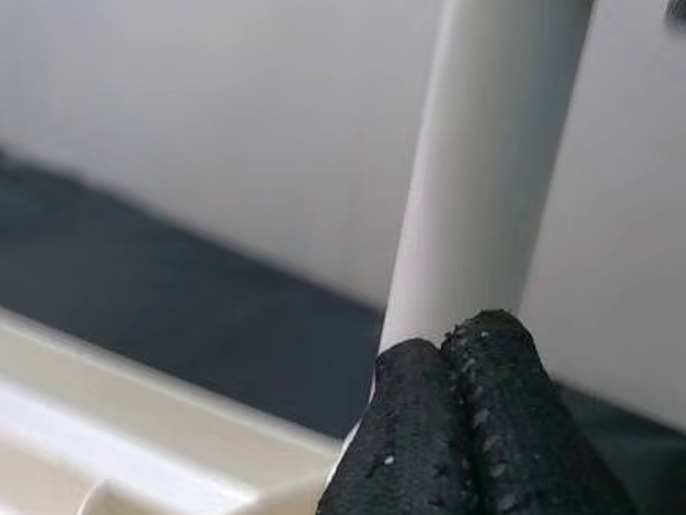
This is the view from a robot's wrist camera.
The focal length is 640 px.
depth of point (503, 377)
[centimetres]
7.3 centimetres

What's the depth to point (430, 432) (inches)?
2.6 inches

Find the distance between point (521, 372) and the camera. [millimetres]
74 millimetres

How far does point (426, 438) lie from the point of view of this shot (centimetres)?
6.4 centimetres

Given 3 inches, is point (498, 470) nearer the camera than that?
yes

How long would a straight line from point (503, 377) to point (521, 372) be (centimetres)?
0.3 centimetres

